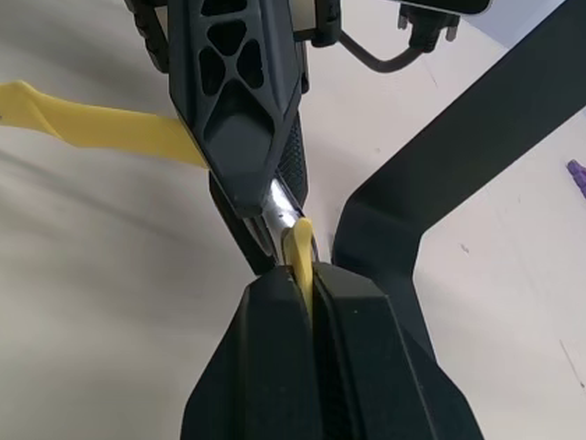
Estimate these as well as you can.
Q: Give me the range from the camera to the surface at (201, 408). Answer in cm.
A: Approximately 6.7 cm
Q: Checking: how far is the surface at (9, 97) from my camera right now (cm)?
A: Approximately 14.1 cm
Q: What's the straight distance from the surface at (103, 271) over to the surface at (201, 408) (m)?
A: Approximately 0.123 m
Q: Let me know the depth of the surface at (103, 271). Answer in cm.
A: Approximately 17.9 cm
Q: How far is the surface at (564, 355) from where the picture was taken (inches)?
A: Approximately 13.5 in
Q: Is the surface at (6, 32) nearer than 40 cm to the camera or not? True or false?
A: True
